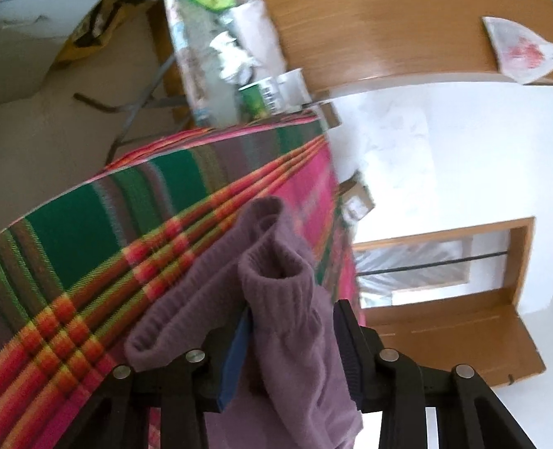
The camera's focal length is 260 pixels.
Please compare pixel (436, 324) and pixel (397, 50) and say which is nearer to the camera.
pixel (397, 50)
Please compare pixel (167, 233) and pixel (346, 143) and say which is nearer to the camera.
pixel (167, 233)
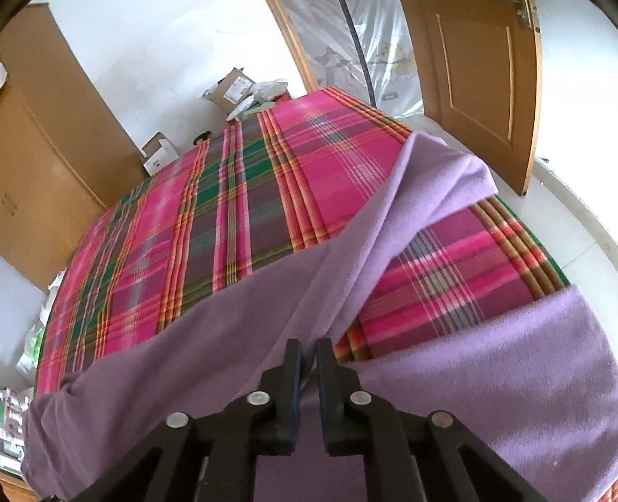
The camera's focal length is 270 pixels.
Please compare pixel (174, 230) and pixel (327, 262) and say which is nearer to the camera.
pixel (327, 262)
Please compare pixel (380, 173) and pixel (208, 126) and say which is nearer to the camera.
pixel (380, 173)
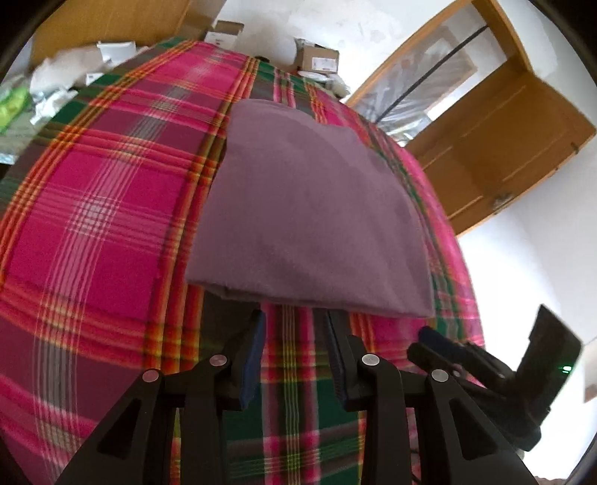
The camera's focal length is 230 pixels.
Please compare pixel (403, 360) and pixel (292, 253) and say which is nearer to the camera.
pixel (292, 253)
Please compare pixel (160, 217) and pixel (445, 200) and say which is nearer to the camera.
pixel (160, 217)
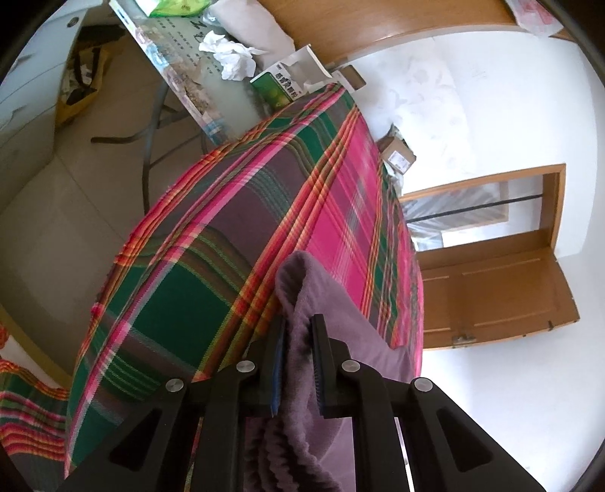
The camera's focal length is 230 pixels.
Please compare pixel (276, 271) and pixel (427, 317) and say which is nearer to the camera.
pixel (276, 271)
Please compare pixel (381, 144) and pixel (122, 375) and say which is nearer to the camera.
pixel (122, 375)
